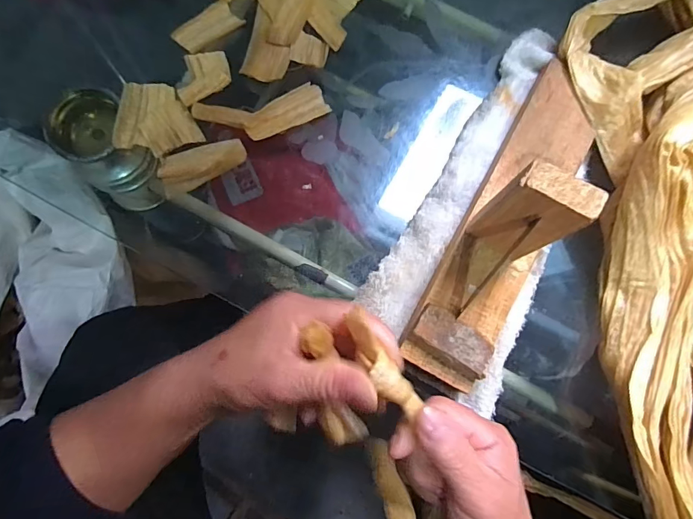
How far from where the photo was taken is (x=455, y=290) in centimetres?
33.0

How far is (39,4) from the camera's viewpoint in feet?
1.46

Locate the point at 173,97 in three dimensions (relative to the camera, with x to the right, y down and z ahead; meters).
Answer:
(-0.151, -0.141, 0.359)

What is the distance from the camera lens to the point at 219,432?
71.2 centimetres

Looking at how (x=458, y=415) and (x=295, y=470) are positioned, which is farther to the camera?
(x=295, y=470)

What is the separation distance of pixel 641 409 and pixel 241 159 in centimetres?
34.5

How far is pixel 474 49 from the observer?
0.39 meters

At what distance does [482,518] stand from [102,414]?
238 mm

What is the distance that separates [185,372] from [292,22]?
30.9cm

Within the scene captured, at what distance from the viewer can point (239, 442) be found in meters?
0.73

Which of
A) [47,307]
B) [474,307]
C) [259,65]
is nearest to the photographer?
[474,307]

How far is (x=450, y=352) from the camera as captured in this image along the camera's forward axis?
12.18 inches

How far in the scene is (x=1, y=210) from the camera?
49.4 centimetres

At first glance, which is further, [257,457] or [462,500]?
[257,457]

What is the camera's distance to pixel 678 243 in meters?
0.33

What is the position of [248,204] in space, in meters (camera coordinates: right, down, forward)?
(-0.144, -0.080, 0.609)

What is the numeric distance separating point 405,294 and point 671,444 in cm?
20.1

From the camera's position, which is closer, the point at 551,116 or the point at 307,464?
the point at 551,116

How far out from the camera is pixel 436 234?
0.35 m

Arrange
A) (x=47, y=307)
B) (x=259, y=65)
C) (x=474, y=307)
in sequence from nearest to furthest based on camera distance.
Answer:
1. (x=474, y=307)
2. (x=259, y=65)
3. (x=47, y=307)

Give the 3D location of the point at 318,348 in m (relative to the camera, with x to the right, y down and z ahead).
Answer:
(-0.016, 0.050, 0.240)

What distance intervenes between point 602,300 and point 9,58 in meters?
0.64

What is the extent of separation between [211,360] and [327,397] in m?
0.07
